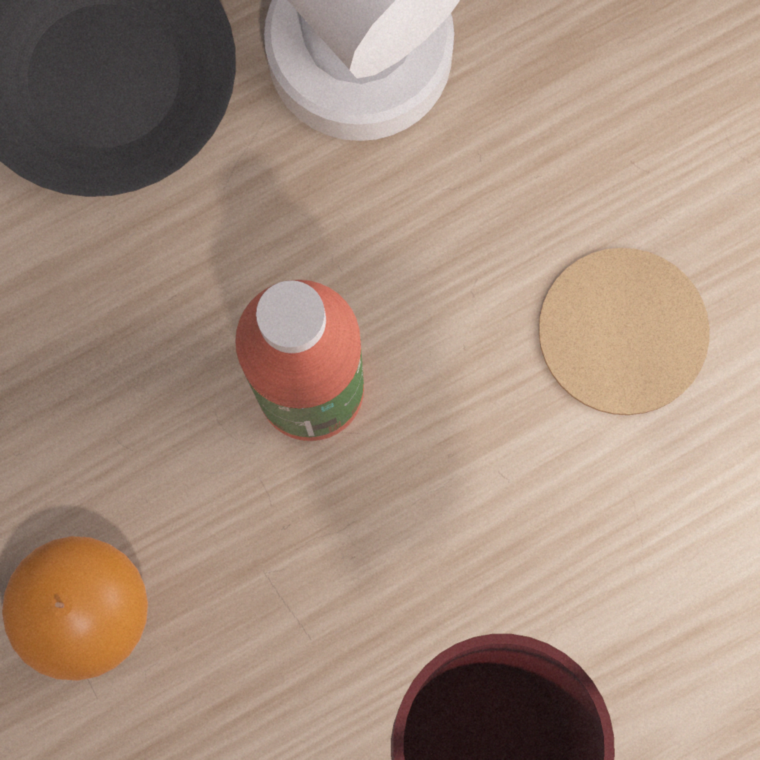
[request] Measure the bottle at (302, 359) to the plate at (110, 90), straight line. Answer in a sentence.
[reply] The plate at (110, 90) lies at a distance from the bottle at (302, 359) of about 27.3 cm.
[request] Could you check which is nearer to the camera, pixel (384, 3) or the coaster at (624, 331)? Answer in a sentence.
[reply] Between the coaster at (624, 331) and pixel (384, 3), the nearer to the camera turns out to be pixel (384, 3).
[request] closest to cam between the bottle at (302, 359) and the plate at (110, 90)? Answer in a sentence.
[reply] In this photo, of the bottle at (302, 359) and the plate at (110, 90), the one closer to the camera is the bottle.
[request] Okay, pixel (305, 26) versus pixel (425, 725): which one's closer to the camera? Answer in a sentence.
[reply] Comparing pixel (305, 26) and pixel (425, 725), the smaller distance from the camera belongs to pixel (425, 725).
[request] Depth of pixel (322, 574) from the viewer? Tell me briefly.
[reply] Looking through the camera, pixel (322, 574) is about 83.6 cm away.
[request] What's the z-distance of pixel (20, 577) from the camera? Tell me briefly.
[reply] Pixel (20, 577) has a depth from the camera of 77.9 cm.
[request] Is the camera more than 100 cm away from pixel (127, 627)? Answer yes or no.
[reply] No.
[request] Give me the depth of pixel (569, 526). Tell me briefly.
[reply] Pixel (569, 526) appears at a camera distance of 84.0 cm.
